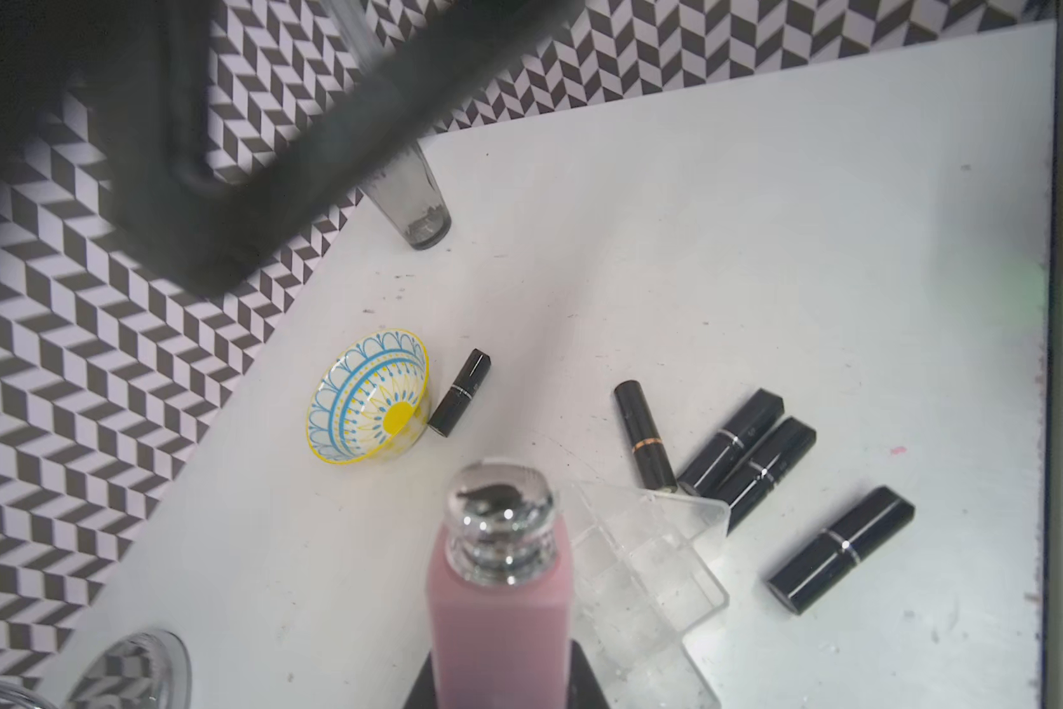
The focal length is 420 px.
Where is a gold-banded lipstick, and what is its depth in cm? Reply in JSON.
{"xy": [645, 432], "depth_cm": 27.8}
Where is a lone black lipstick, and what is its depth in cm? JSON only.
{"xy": [460, 394], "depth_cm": 35.7}
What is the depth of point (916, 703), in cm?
18.8
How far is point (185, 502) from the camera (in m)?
0.476
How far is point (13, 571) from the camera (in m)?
0.427
